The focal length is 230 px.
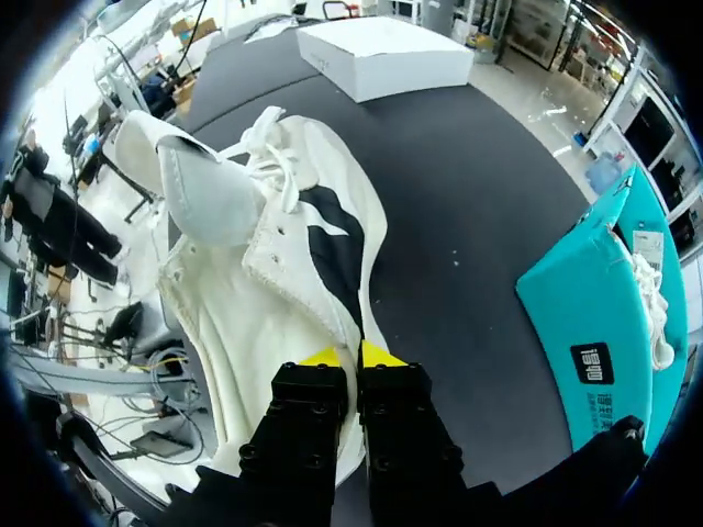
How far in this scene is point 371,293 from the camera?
0.793 feet

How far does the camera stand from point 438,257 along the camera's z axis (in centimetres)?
25.1

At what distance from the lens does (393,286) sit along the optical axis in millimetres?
244

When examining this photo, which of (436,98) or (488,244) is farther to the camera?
(436,98)

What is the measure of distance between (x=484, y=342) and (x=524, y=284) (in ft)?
0.257

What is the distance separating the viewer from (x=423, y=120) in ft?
1.104

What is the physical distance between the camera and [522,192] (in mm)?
277

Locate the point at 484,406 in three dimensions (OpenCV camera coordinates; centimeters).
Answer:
(14.4, 16.2, 18.6)

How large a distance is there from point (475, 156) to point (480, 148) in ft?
0.091

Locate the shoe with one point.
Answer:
[274,251]

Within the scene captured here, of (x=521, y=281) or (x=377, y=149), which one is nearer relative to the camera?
(x=521, y=281)

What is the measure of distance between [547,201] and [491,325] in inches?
9.30

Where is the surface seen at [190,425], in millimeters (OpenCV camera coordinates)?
(-595, 610, 524)

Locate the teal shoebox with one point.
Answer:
(604, 296)

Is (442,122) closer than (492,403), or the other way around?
(492,403)

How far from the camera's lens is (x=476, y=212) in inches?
10.57

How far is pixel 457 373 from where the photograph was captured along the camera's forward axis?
0.672 ft

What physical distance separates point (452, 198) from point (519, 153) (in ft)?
0.663

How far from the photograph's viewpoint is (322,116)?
1.161 ft
